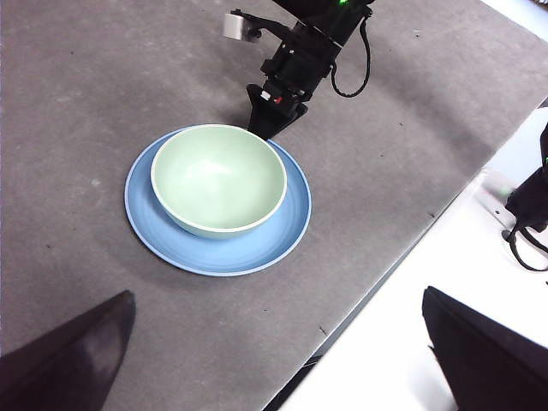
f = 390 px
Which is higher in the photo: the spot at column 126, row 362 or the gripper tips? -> In the photo, the gripper tips appear higher than the spot at column 126, row 362.
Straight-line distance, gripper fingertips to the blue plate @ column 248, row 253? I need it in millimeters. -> I'd put it at 291 millimeters.
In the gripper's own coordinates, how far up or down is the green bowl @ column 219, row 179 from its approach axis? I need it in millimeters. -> The gripper should go 61 millimeters down.
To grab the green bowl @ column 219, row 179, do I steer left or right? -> It's left for the green bowl @ column 219, row 179.
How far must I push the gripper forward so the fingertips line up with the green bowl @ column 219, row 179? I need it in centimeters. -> Looks like 33.7 centimeters.
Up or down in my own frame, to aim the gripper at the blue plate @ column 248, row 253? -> The gripper should go down.
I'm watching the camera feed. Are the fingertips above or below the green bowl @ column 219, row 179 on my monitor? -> In the shot, the fingertips are below the green bowl @ column 219, row 179.
